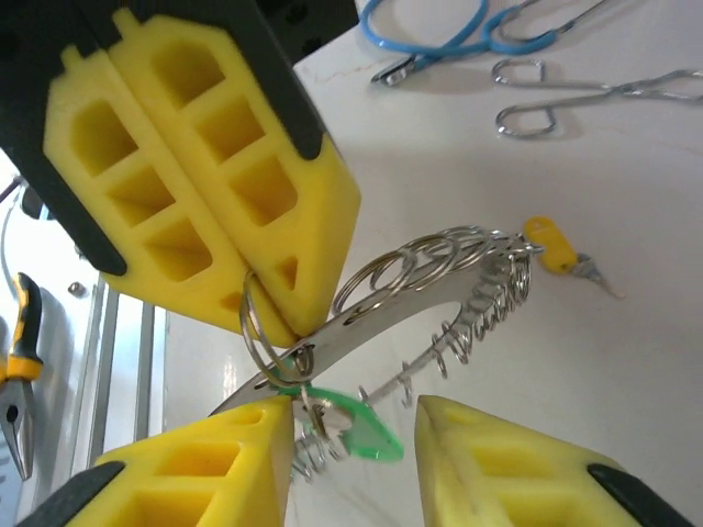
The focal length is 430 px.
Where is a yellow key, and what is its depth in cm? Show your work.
Pixel: (560, 258)
Edge pixels: (531, 218), (568, 273)
Size in the image = sqrt((568 - 531)**2 + (273 - 218)**2) = 66 px
Actual size ~ 4.7 cm
Depth = focal length * actual size / size in the image = 430 * 4.7 / 66 = 30.6 cm
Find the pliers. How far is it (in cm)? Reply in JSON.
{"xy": [23, 368], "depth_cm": 28.6}
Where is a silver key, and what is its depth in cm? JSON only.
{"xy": [584, 269], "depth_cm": 27.9}
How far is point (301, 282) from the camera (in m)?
0.082
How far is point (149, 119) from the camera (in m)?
0.076
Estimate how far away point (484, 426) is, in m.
0.075
